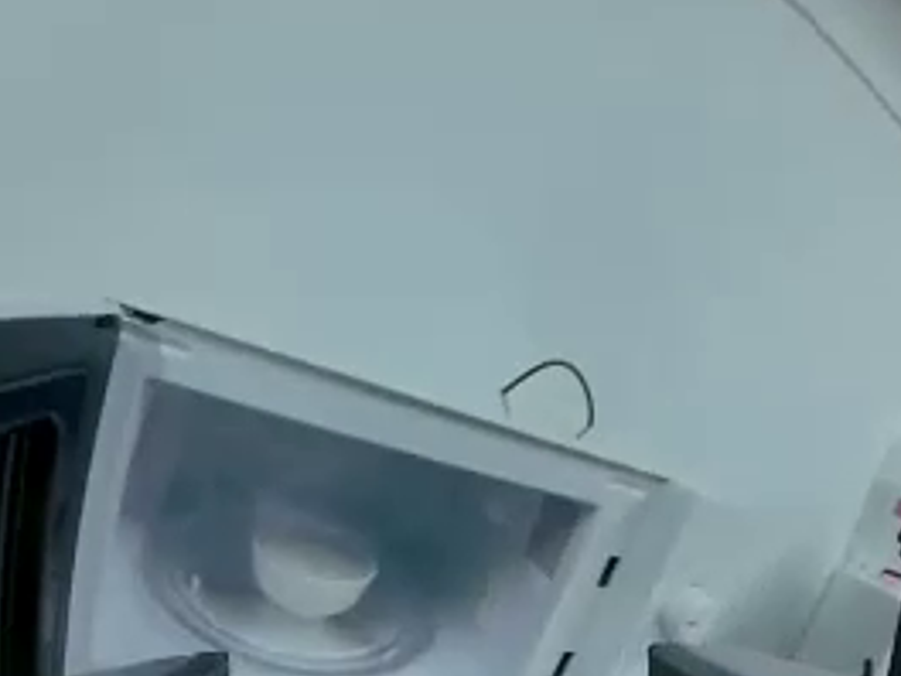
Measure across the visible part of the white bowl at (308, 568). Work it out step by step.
Real size ≈ 8.0 cm
Opposite edges: (254, 554), (366, 584)
Size in pixels = sqrt((366 - 254)^2 + (584 - 554)^2) = 116 px
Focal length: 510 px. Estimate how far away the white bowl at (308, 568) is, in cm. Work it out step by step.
Distance = focal length * real size / size in pixels = 510 * 8.0 / 116 = 35.2 cm
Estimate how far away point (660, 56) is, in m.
0.838
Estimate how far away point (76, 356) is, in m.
0.167
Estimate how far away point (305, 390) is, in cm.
24.5
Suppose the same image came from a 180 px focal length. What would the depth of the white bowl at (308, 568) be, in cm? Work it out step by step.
Distance = focal length * real size / size in pixels = 180 * 8.0 / 116 = 12.4 cm
